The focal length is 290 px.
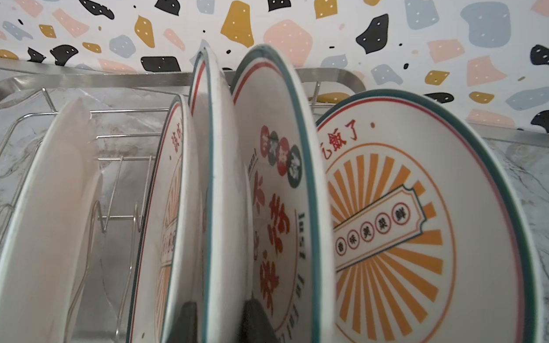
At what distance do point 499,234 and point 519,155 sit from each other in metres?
0.320

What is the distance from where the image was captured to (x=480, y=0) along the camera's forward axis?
308mm

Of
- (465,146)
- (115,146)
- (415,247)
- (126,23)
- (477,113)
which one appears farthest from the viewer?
(477,113)

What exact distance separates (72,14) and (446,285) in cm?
44.5

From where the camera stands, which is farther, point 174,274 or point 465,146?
point 465,146

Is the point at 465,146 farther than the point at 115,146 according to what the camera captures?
No

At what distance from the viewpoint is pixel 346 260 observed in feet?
0.663

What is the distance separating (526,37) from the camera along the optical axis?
33.6 cm

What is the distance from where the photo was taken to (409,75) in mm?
379

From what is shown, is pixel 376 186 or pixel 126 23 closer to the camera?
pixel 376 186

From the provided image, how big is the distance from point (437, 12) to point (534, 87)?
154mm

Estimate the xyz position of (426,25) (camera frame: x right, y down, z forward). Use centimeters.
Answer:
(15.4, -14.4, 32.9)

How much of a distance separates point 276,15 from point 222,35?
0.070m

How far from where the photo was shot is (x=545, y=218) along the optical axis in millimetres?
344

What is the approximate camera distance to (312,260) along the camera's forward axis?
0.260 feet

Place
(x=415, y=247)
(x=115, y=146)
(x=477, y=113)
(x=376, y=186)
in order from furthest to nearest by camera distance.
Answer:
(x=477, y=113) > (x=115, y=146) > (x=376, y=186) > (x=415, y=247)

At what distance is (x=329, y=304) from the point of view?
0.252 ft

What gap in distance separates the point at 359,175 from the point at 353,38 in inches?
8.24

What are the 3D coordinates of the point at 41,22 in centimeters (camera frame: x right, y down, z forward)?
(-31.5, -18.9, 33.7)

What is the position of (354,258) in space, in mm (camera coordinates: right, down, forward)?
(47, 49, 197)

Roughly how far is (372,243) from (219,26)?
0.918ft

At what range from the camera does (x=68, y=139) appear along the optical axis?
0.124 metres

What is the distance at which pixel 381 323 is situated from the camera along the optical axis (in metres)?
0.176
